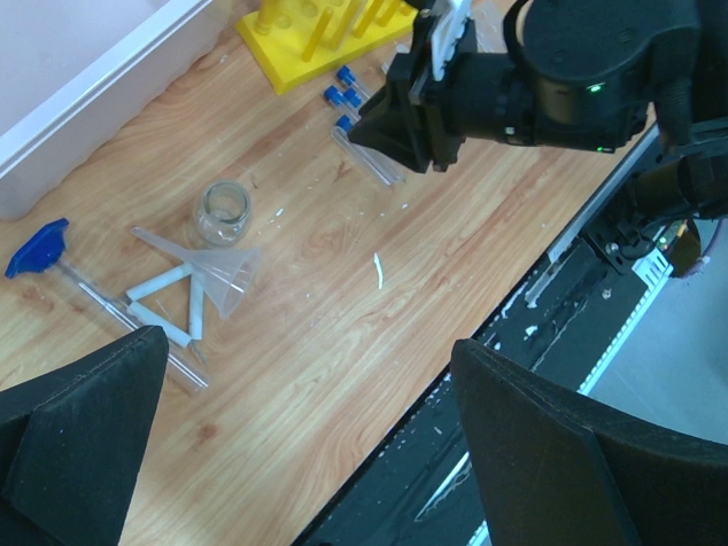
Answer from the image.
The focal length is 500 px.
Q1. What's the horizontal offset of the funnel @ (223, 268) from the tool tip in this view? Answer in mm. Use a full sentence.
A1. The side-to-side move that centers the gripper on the funnel @ (223, 268) is 69 millimetres left.

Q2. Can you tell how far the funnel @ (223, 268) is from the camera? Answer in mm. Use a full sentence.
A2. Seen from the camera, the funnel @ (223, 268) lies at a depth of 387 millimetres.

